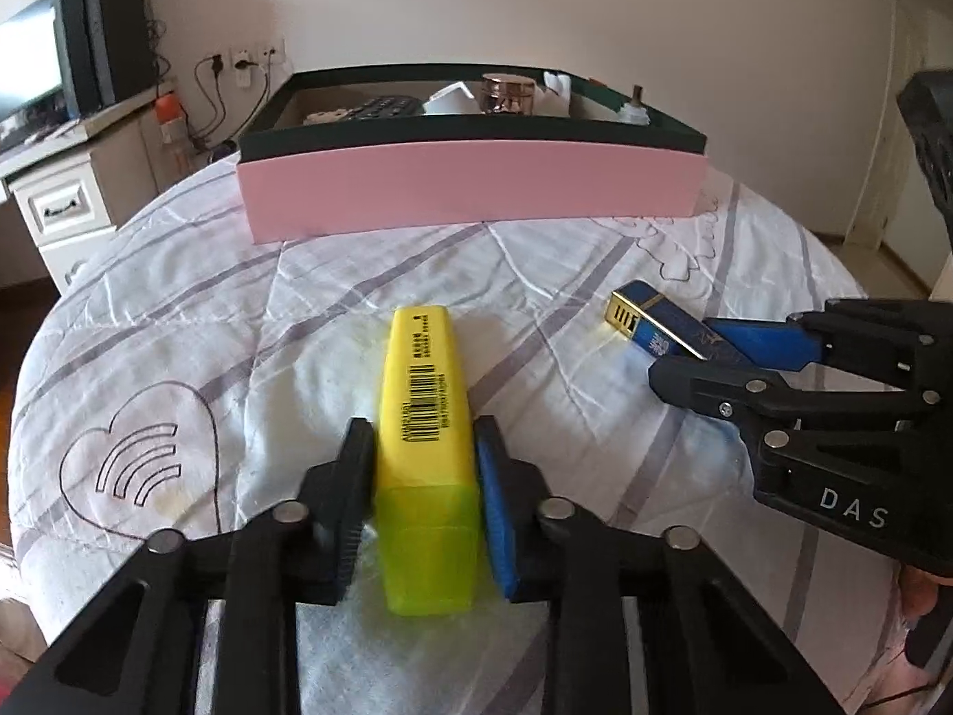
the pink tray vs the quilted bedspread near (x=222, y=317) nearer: the quilted bedspread
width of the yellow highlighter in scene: 1 in
